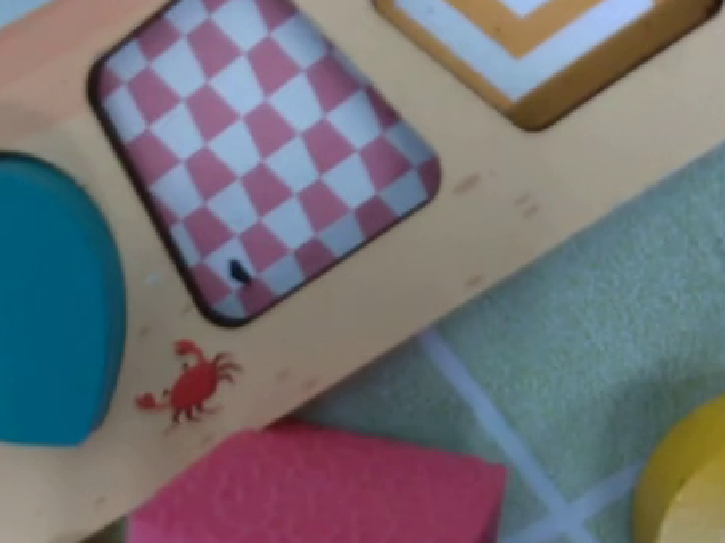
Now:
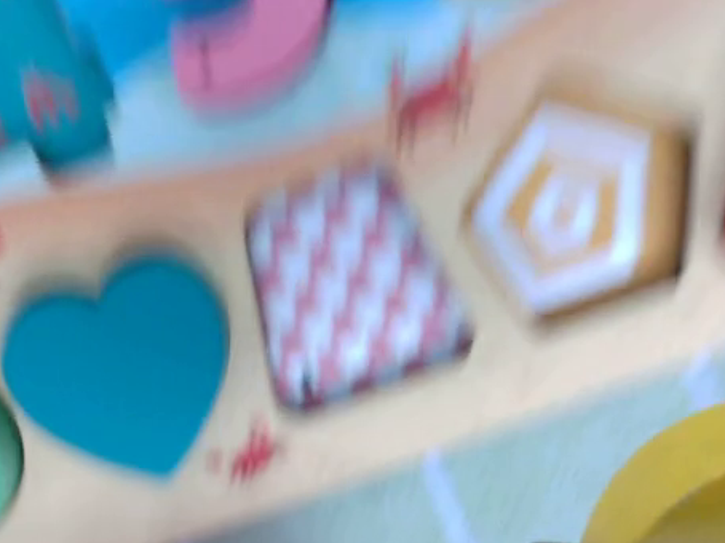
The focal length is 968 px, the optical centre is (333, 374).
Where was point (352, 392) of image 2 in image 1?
[302, 272]
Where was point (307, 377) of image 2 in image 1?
[236, 270]
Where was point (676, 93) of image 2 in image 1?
out of view
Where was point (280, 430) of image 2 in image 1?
[218, 344]
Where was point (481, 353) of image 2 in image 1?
[456, 180]
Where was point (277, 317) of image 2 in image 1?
[171, 202]
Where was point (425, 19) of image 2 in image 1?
out of view
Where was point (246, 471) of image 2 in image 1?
[190, 407]
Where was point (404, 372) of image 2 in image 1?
[365, 227]
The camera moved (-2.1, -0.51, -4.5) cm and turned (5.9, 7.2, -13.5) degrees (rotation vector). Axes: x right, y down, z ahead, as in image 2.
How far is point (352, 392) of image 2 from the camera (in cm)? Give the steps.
Match in image 1: (302, 272)
Lens distortion: small
With the camera's turn undone = (302, 272) rotated by (-5.9, -7.2, 13.5) degrees = (194, 352)
Disparity in x = 194 − 352 = -158 px
Pixels from centre = 194 − 333 = -139 px
Depth = (focal length × move right − pixels from centre × move ahead) ÷ disparity = (968 × (-2.1) − (-139) × (-4.5)) ÷ (-158) = (-2032.8 − 625.5) ÷ (-158) = -2658.3 ÷ (-158) = 16.8 cm
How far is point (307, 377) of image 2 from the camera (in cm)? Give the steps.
Match in image 1: (236, 270)
Lens distortion: small
With the camera's turn undone = (236, 270) rotated by (-5.9, -7.2, 13.5) degrees = (129, 334)
Disparity in x = 129 − 307 = -178 px
Pixels from centre = 129 − 333 = -204 px
Depth = (focal length × move right − pixels from centre × move ahead) ÷ disparity = (968 × (-2.1) − (-204) × (-4.5)) ÷ (-178) = (-2032.8 − 918) ÷ (-178) = -2950.8 ÷ (-178) = 16.6 cm
